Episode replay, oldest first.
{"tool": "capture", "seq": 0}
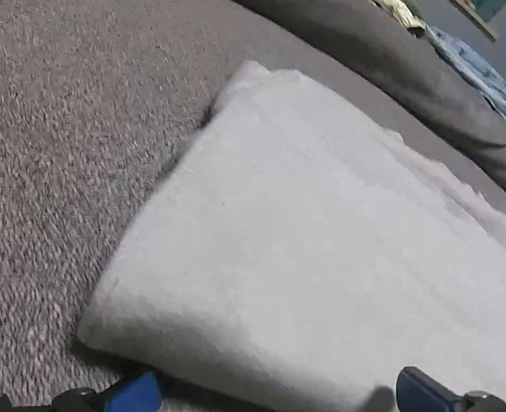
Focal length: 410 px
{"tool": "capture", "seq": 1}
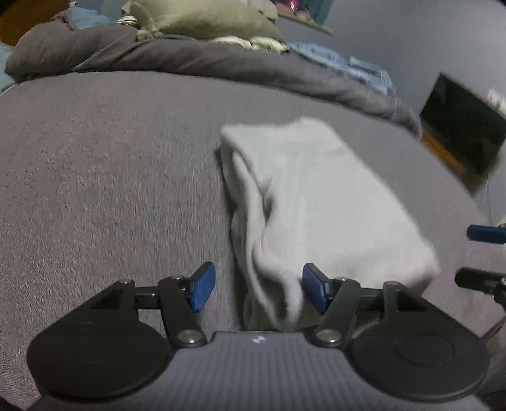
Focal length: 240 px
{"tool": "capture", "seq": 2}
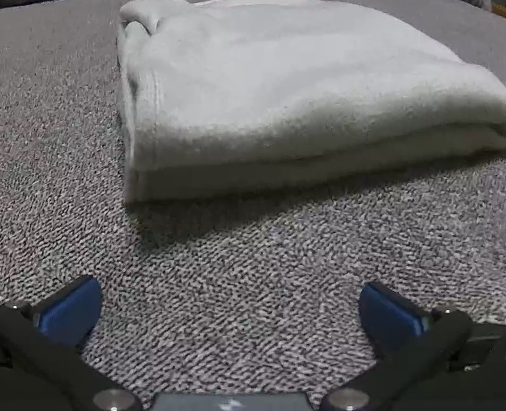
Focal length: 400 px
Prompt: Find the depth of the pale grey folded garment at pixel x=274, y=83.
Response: roughly 7.4 in

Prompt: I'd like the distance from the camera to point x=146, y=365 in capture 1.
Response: roughly 1.8 in

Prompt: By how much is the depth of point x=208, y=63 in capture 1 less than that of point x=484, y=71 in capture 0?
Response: 15.5 in

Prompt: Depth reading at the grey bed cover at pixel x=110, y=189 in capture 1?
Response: roughly 10.5 in

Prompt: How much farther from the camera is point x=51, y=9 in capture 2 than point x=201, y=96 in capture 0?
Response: 8.6 in

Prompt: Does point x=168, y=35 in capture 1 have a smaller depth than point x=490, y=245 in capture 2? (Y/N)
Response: N

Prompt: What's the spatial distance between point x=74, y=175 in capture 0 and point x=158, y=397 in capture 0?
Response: roughly 5.1 in

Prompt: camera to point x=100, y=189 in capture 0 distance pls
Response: roughly 8.0 in

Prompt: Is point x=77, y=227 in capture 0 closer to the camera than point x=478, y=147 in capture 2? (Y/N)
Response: Y

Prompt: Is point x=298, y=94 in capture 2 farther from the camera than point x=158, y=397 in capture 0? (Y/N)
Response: Y

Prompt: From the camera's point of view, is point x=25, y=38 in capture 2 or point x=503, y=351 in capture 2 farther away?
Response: point x=25, y=38 in capture 2

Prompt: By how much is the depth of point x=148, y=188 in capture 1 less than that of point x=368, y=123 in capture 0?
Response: 4.8 in

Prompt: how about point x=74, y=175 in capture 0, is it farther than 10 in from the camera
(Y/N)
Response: N

